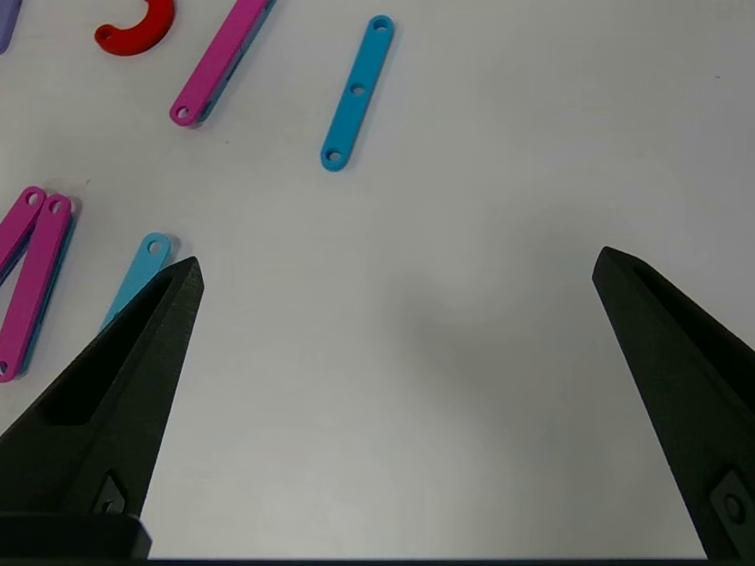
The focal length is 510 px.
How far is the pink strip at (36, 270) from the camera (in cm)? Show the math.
Actual size ≈ 12.9 cm
Opposite edges: (0, 381), (61, 196)
Size in pixels = sqrt((61 - 0)^2 + (381 - 196)^2) = 195 px
Depth = focal length * actual size / size in pixels = 510 * 12.9 / 195 = 33.7 cm
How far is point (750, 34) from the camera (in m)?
0.324
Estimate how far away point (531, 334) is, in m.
0.298
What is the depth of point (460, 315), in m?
0.306
